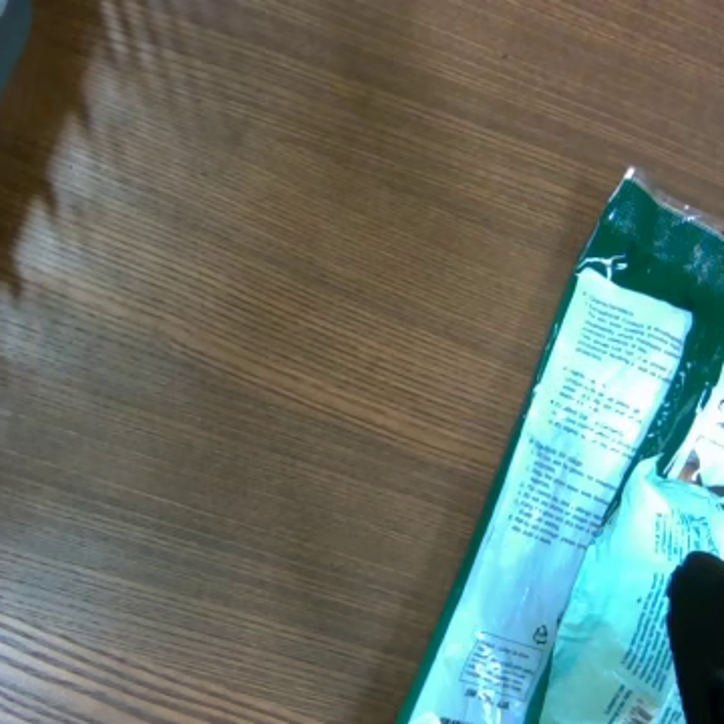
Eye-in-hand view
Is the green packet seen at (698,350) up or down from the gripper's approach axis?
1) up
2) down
2)
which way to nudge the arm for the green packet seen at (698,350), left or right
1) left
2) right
2)
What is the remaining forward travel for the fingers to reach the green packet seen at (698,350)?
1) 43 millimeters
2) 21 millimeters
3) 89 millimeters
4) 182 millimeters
4)
